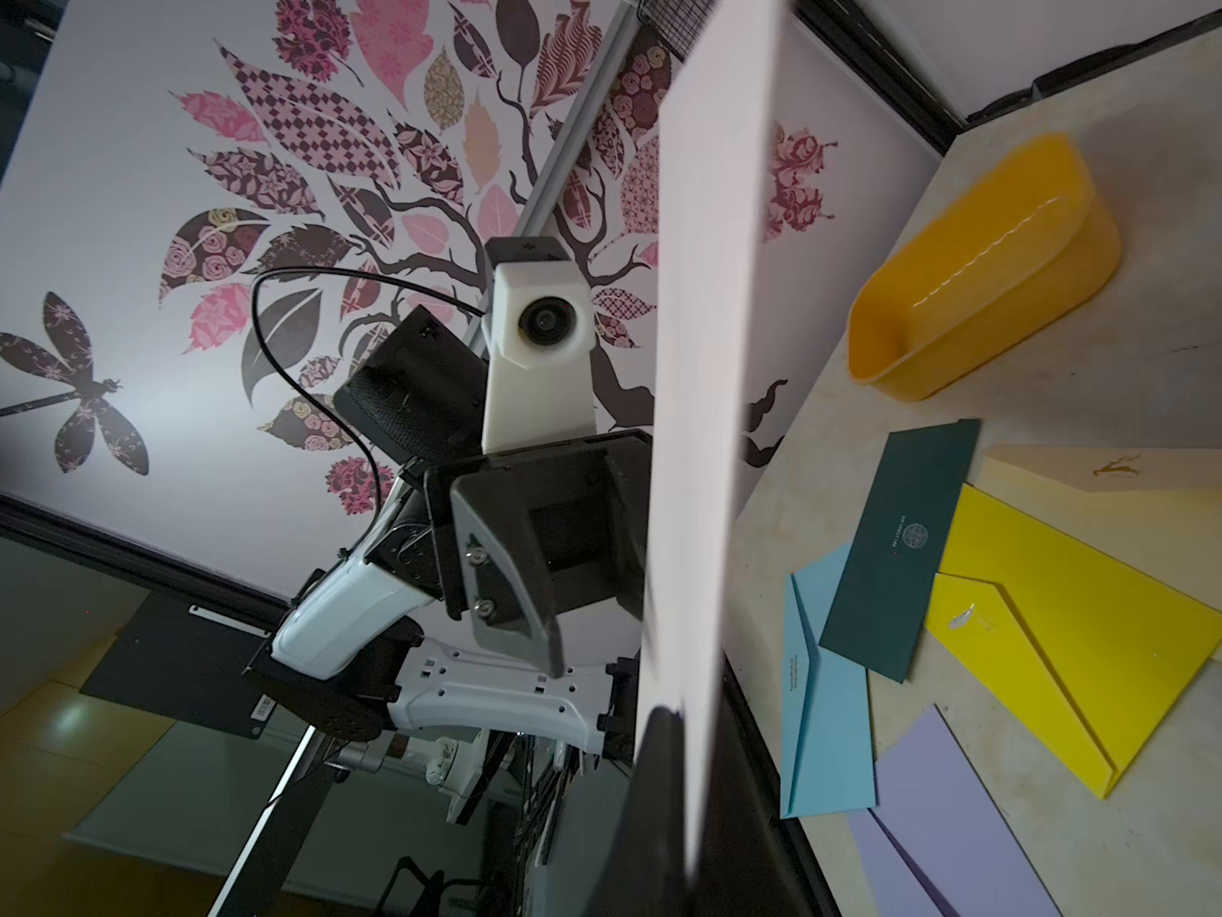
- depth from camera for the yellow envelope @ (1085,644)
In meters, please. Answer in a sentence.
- In this image, the depth of the yellow envelope @ (1085,644) is roughly 0.309 meters.
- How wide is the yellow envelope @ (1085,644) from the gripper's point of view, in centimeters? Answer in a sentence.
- From the image, the width of the yellow envelope @ (1085,644) is estimated at 10.9 centimeters.
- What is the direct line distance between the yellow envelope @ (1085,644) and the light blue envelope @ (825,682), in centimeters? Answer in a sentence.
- The actual distance between the yellow envelope @ (1085,644) and the light blue envelope @ (825,682) is close to 22.1 centimeters.
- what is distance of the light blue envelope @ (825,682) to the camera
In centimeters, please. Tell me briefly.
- The light blue envelope @ (825,682) sits 47.5 centimeters from the camera.
